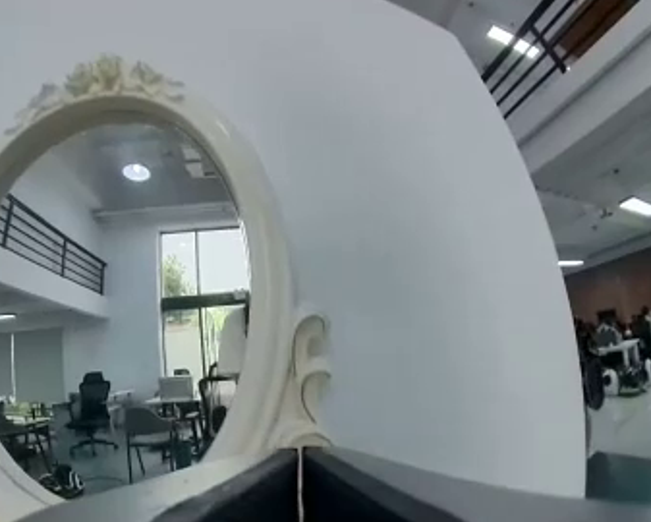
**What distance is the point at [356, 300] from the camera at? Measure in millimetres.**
412

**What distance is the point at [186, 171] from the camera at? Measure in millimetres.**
398

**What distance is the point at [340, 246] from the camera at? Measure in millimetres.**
432

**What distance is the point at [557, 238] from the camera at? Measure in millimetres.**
3673

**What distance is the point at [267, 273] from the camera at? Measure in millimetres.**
320

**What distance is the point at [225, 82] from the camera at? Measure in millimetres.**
479

